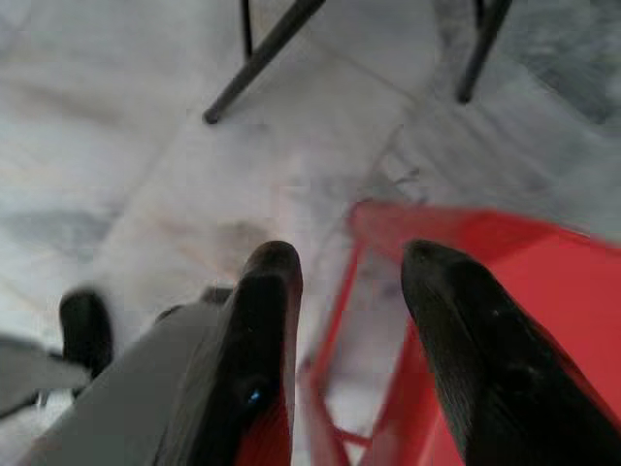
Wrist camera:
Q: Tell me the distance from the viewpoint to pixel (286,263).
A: ~3.4 inches.
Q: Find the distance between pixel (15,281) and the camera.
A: ~25.8 inches.
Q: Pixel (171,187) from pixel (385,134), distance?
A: ~14.7 inches.
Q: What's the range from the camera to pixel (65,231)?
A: ~25.8 inches.
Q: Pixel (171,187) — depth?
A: ~26.0 inches.
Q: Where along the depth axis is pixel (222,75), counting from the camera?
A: ~26.0 inches.
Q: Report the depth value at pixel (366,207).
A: ~24.0 inches.
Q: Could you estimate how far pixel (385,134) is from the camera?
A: ~26.3 inches.
